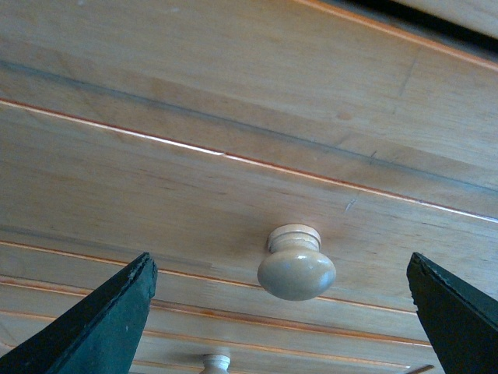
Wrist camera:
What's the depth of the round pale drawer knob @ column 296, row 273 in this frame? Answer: Around 9.5 centimeters.
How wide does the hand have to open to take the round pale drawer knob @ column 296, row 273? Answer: Around 2.1 centimeters.
